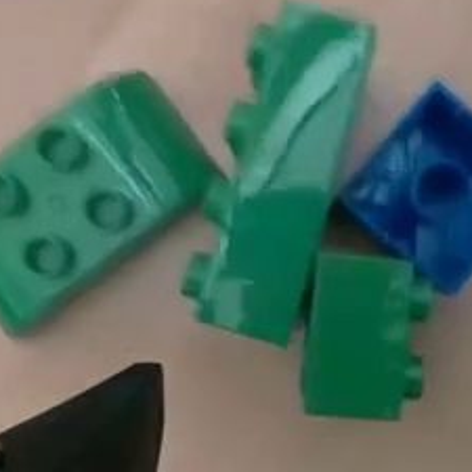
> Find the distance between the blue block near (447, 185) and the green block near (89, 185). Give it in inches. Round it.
3 inches
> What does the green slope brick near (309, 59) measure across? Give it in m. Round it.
0.02 metres
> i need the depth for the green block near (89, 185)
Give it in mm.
138 millimetres
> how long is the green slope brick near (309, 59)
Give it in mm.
62 millimetres
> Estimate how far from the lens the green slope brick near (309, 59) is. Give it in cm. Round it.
12 centimetres
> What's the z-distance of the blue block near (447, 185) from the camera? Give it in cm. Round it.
14 centimetres
